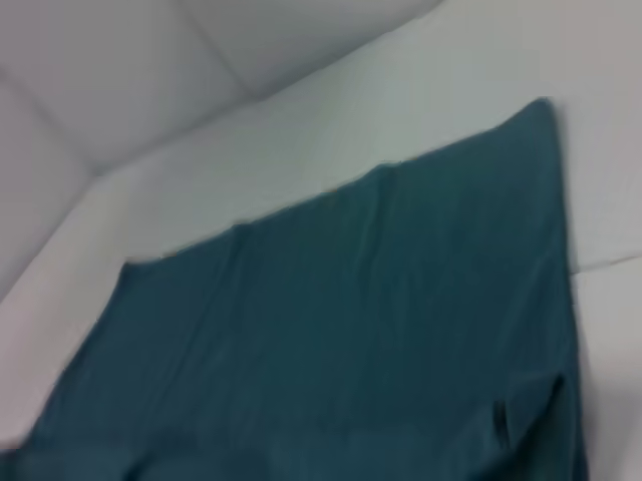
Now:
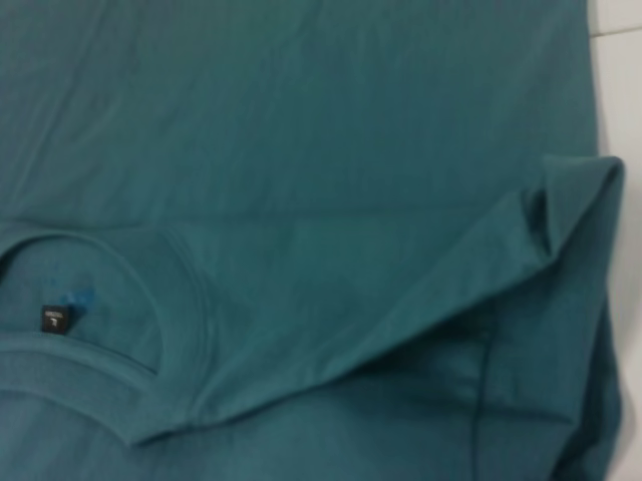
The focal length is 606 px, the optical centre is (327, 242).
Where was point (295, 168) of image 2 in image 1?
[351, 391]
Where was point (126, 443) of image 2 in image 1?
out of view
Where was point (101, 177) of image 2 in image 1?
[208, 406]
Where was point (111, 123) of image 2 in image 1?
[218, 362]
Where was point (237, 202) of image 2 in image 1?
[307, 422]
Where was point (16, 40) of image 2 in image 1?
[154, 300]
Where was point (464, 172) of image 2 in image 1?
[479, 388]
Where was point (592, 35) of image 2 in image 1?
[572, 273]
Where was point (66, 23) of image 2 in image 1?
[191, 285]
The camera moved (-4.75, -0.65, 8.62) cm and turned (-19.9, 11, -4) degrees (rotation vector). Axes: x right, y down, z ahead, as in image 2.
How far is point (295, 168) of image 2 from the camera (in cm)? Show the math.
Match in image 1: (351, 391)
Lens distortion: small
Corrected for the turn = (351, 391) rotated by (19.9, -11, 4) degrees = (231, 175)
Parallax in x = 231 - 295 = -64 px
Pixels from centre = 231 - 327 = -96 px
Depth = (focal length × move right - pixels from centre × move ahead) / parallax = (606 × (-4.75) - (-96) × 8.62) / (-64) = (-2878.5 - (-827.52)) / (-64) = -2050.98 / (-64) = 32.0 cm
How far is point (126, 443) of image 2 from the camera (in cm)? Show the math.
Match in image 1: out of view, so can't triangulate
Depth by eye ≈ 27.4 cm
